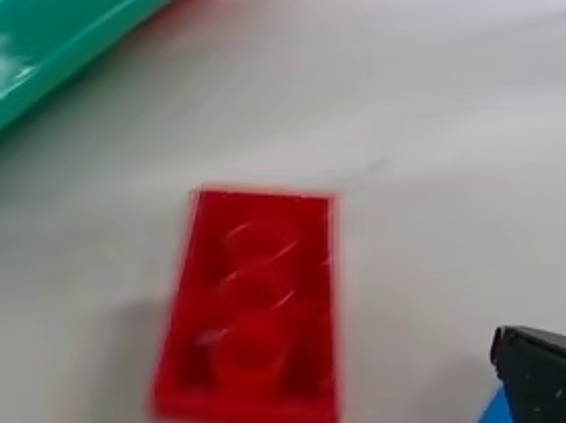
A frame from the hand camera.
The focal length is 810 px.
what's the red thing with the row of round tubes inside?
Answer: Upside-down toy building brick
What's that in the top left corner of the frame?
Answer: It's a shiny green object that's only partly in view, so I can't tell exactly what it is.
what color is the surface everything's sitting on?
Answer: White or light grey
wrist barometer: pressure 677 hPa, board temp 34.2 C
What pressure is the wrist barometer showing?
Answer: The wrist barometer reads 677 hPa.
How much farther from the camera is pixel 279,216 than the red block near 253,312? Reply in plain English.
Answer: Approximately 1 inch.
